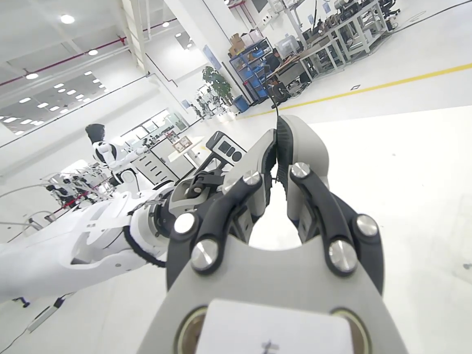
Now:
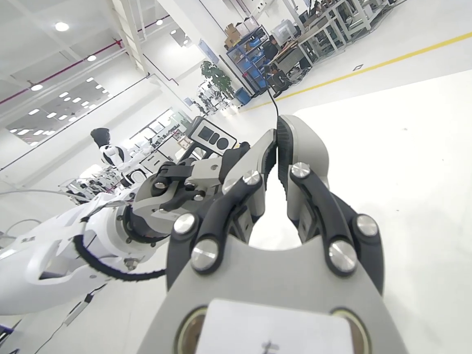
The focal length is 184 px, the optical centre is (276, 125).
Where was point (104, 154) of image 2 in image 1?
[97, 150]
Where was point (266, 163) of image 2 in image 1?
on the gripper
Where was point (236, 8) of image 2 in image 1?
[242, 19]
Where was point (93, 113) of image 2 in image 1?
[86, 107]
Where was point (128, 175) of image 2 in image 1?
[118, 174]
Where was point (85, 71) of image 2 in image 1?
[84, 65]
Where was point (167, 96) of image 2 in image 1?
[164, 97]
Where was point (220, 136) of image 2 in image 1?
[235, 150]
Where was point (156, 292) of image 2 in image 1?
[134, 298]
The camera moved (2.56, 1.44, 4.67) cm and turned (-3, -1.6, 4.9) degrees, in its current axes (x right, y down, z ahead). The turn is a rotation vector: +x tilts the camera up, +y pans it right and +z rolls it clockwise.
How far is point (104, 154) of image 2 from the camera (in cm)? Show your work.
Match in image 1: (97, 150)
Lens distortion: small
Without the rotation = (97, 150) rotated by (3, 1.6, -4.9) degrees = (110, 154)
Shift in x = 110 - 104 = 6 px, too small to triangulate
Estimated depth ~ 226.9 cm
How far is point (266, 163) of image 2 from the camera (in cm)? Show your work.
Match in image 1: it moves with the camera, so can't triangulate
Estimated depth ~ 10.2 cm
